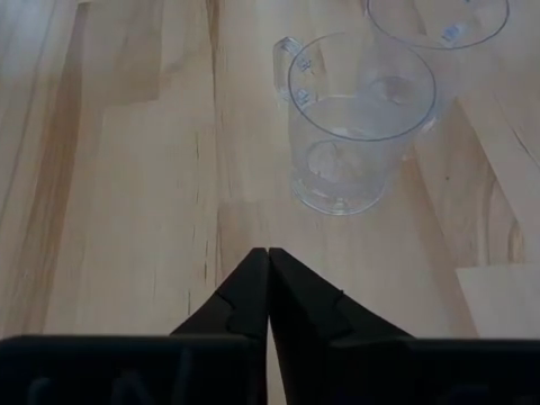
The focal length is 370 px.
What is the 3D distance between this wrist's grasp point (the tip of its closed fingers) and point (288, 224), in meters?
0.132

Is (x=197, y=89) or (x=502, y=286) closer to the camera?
(x=502, y=286)

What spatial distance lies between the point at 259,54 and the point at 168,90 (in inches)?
3.37

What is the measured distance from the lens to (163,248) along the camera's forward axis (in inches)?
9.26

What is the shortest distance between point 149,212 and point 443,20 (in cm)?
29.8

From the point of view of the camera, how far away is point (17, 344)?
0.107 feet

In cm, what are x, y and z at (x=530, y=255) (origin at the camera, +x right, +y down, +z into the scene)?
(15.5, 3.2, 22.9)

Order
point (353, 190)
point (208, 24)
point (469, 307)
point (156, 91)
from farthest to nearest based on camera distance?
point (208, 24), point (156, 91), point (353, 190), point (469, 307)

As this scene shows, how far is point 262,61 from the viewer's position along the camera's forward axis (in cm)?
31.4

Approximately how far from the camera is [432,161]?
0.857 ft

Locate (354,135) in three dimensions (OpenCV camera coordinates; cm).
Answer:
(6.1, -4.9, 27.3)

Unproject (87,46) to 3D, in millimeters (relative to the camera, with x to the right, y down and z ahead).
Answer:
(-175, -149, 335)

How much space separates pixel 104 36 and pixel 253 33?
14.6 centimetres

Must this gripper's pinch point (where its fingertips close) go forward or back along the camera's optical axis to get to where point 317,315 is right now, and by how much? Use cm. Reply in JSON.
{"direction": "back", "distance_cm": 4.3}

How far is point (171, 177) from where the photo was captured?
0.858 ft

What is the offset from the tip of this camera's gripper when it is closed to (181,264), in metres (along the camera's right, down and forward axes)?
(-0.058, 0.020, 0.120)

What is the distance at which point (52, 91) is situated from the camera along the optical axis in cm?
30.9

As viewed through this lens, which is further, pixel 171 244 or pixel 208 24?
pixel 208 24

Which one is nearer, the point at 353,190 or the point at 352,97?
the point at 353,190

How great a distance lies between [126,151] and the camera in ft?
0.896

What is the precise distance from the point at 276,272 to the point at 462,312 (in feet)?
0.566

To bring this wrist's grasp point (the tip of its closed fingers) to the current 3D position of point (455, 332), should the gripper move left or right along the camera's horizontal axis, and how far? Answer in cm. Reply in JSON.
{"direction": "right", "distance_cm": 10.1}

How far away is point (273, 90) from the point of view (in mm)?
298

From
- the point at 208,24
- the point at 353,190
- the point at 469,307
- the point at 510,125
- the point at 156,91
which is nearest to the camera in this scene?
the point at 469,307

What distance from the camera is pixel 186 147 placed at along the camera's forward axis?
0.273m

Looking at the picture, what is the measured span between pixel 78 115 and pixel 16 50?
0.127 meters

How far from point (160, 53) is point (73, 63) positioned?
0.272 ft
